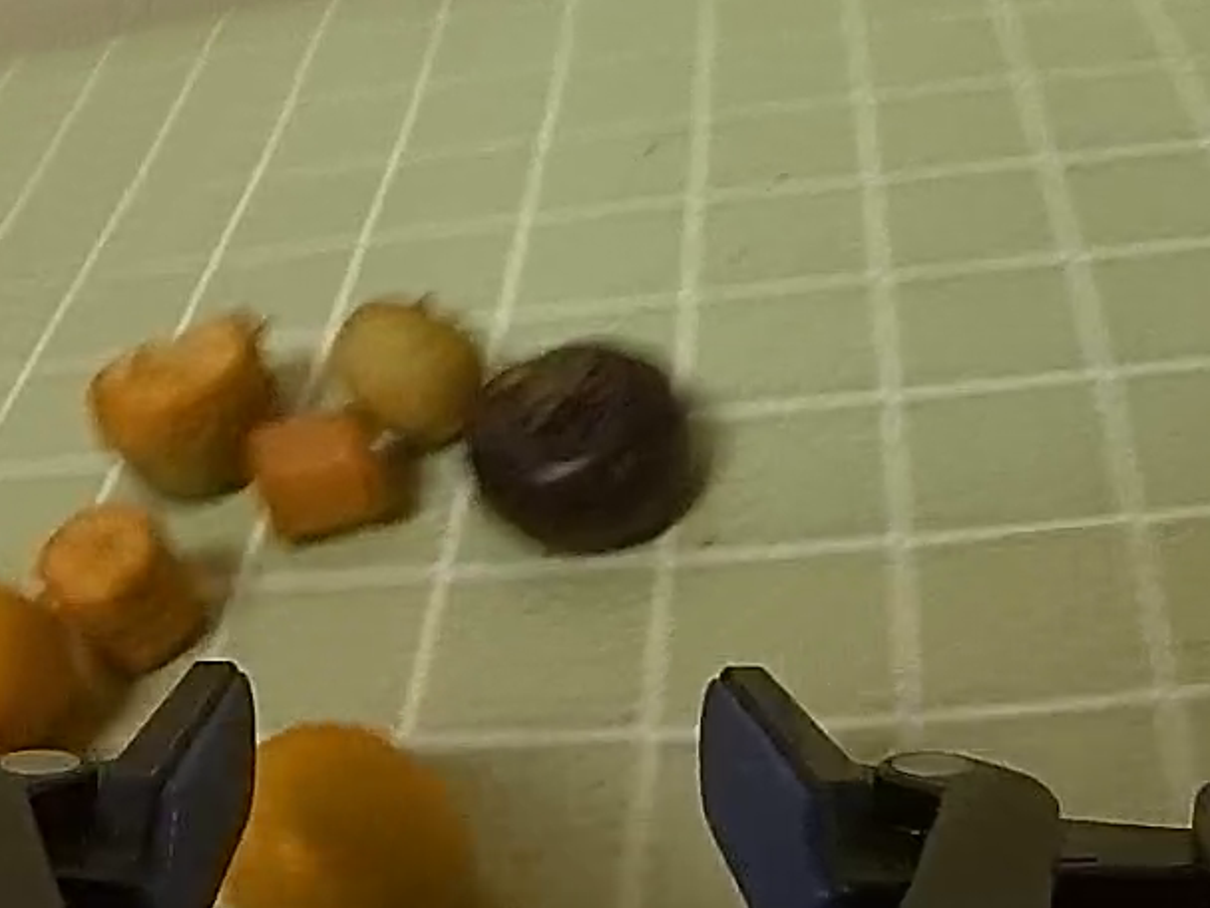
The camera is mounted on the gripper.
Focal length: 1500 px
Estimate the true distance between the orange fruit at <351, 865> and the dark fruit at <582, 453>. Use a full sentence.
Measured point to point, the orange fruit at <351, 865> and the dark fruit at <582, 453> are 8.1 cm apart.
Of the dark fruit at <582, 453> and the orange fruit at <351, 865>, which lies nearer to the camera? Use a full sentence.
Comparing the dark fruit at <582, 453> with the orange fruit at <351, 865>, the nearer to the camera is the orange fruit.
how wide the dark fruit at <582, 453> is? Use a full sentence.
From the image, the width of the dark fruit at <582, 453> is estimated at 3.6 cm.
